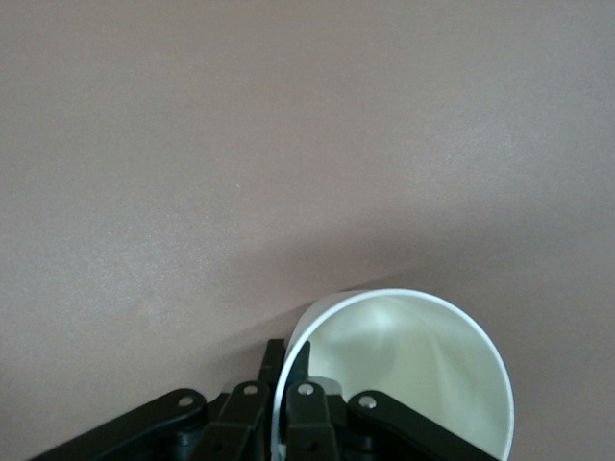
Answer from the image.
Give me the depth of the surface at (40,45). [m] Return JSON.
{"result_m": 0.203}
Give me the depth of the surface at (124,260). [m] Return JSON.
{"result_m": 0.198}
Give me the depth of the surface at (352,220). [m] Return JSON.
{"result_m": 0.207}
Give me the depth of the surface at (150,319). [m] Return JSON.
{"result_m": 0.196}
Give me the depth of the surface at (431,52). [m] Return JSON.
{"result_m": 0.218}
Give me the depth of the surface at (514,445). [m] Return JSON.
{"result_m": 0.203}
